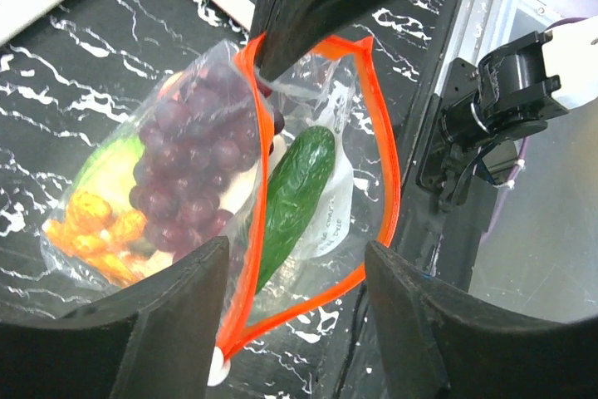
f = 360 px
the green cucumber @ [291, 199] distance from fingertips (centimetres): 10
